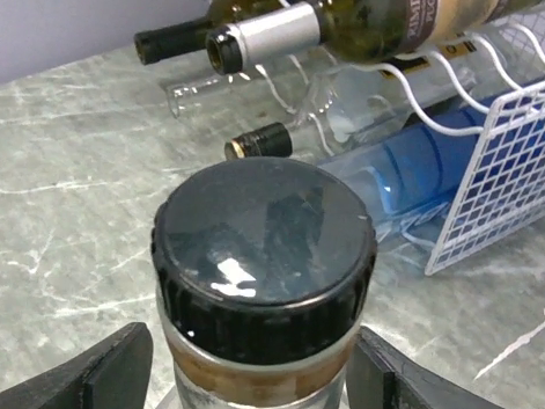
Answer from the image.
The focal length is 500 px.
I'm aiming for the wine bottle near <163, 43>: left or right from here?
Left

